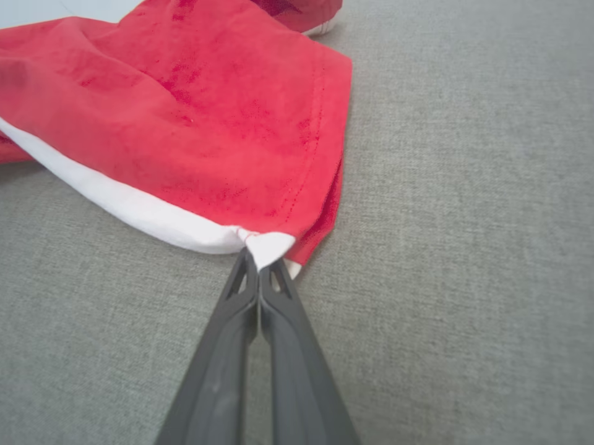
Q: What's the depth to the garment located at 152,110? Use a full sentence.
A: The camera sees the garment located at 152,110 at a depth of 16.2 cm.
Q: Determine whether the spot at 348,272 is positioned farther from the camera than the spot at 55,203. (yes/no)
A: no
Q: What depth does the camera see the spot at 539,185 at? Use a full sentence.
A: Along the camera's viewing axis, the spot at 539,185 is 12.1 cm out.
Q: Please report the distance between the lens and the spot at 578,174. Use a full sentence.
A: The camera sees the spot at 578,174 at a depth of 12.2 cm.
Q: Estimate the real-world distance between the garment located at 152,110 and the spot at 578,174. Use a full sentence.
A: In the real scene, the garment located at 152,110 and the spot at 578,174 are separated by 19.3 cm, point to point.
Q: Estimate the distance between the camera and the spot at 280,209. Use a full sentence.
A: As far as I can tell, the spot at 280,209 is 12.9 cm from the camera.
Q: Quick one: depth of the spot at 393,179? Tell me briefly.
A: The scene depth at the spot at 393,179 is 13.2 cm.
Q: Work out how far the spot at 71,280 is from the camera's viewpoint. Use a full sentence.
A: The range from the camera to the spot at 71,280 is 12.8 cm.
